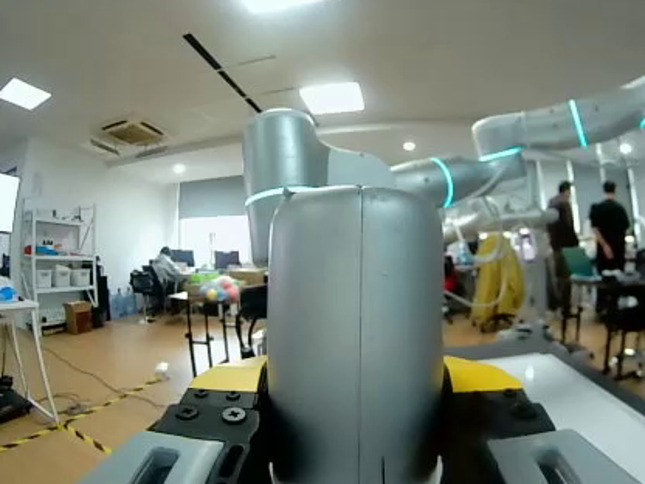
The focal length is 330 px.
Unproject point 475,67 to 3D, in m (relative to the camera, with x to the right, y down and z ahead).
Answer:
(1.376, -1.606, 2.474)

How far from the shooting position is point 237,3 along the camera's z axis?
5.643ft

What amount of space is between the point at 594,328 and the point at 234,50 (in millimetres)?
4335

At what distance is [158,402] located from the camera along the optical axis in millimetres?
1903

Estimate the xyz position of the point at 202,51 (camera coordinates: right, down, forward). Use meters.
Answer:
(-1.020, -1.499, 2.211)

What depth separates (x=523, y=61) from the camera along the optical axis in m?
2.232

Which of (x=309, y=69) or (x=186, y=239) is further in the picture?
(x=186, y=239)

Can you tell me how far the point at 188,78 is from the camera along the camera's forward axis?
2.589 metres

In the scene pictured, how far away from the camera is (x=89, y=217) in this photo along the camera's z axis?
4050 mm

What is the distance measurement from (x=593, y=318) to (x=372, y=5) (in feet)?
12.924

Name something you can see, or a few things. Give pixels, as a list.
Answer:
- probe (354, 332)

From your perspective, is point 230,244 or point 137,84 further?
point 230,244

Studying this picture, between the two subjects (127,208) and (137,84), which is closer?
(137,84)

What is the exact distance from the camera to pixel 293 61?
2.506 metres

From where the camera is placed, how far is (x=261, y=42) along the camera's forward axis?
220.3cm

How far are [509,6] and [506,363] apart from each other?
2368 millimetres

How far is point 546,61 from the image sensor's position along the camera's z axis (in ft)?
7.029

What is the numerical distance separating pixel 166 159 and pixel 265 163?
481.9 cm
